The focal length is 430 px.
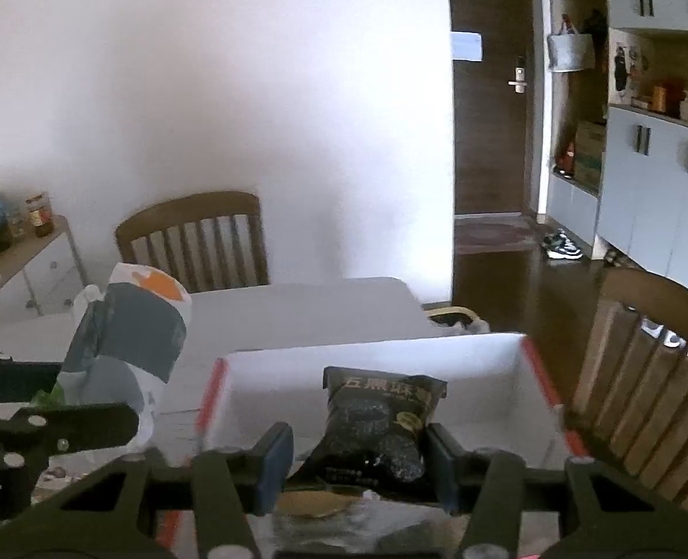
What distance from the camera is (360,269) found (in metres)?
1.468

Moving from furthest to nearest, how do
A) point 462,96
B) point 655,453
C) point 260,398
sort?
point 462,96 → point 655,453 → point 260,398

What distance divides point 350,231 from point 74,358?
4.163ft

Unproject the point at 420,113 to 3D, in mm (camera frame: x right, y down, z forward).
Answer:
(230, -515, 1250)

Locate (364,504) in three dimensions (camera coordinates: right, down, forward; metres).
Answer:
(0.016, 0.190, 0.331)

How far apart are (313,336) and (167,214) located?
2.819 ft

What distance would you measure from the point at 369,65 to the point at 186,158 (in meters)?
0.619

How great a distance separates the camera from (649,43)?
1768 millimetres

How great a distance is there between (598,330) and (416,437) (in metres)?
0.756

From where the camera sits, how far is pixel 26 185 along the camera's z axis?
1.198m

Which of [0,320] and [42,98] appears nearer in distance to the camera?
[0,320]

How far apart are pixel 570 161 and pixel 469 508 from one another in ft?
9.820

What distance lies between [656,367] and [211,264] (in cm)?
179.2

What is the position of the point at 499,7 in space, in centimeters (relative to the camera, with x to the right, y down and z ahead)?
(105.8, -196.0, 247.3)

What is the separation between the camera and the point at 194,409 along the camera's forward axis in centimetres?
47.8

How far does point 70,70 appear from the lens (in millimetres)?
1060

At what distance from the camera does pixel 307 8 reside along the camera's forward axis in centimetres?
107.9

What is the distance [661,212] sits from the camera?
172.3 centimetres

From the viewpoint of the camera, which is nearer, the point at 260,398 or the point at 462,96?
the point at 260,398

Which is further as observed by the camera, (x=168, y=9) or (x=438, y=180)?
(x=438, y=180)

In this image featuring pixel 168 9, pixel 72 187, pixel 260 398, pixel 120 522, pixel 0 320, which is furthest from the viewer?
pixel 72 187

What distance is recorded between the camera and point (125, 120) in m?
1.168

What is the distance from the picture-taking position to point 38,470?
9.5 cm
